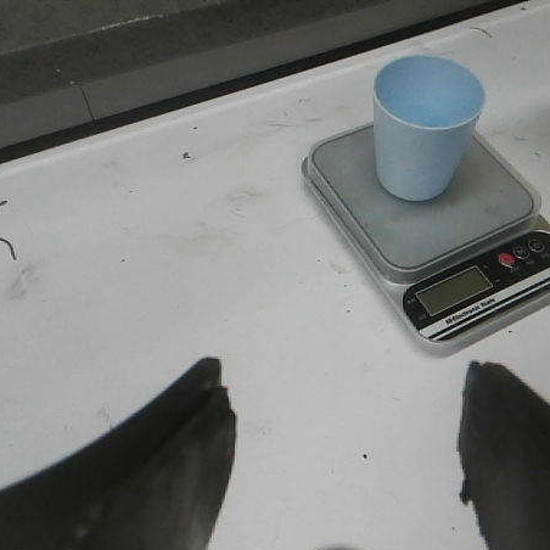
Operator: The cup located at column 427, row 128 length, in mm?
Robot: 101 mm
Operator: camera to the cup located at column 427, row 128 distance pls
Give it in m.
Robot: 0.374 m
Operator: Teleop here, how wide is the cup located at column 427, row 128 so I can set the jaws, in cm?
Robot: 6.6 cm
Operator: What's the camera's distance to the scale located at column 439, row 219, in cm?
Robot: 44.0 cm
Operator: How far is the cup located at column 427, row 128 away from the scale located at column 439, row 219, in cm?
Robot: 8.6 cm
